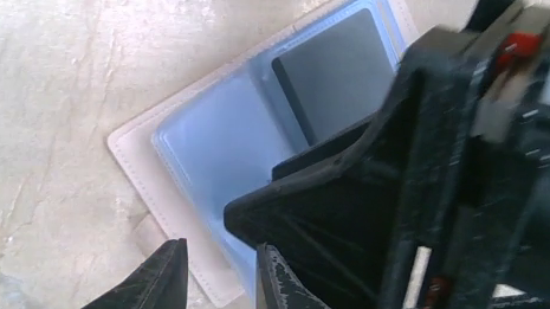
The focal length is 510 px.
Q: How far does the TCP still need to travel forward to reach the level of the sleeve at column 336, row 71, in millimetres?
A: Approximately 120 mm.
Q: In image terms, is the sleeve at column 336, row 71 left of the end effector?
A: no
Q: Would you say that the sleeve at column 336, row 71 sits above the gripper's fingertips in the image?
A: Yes.
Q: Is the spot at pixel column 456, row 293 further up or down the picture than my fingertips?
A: Down.
